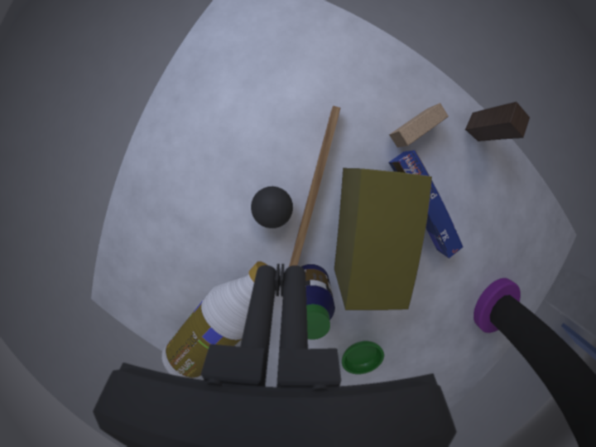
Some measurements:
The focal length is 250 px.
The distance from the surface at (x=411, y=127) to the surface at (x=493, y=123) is 94 mm.
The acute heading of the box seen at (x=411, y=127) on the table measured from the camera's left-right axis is 36°.
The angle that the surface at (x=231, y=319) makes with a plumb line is 66°.
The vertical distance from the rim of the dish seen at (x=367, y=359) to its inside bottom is 12 mm.
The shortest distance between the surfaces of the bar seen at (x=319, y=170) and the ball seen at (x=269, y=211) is 11 mm.
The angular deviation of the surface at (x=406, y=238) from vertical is 90°.
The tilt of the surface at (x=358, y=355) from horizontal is 0°.
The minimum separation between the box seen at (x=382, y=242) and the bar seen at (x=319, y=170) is 20 mm.
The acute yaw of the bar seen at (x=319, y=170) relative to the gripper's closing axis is 75°.
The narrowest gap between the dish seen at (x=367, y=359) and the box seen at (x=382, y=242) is 99 mm.
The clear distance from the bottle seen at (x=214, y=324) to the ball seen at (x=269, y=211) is 37 mm.
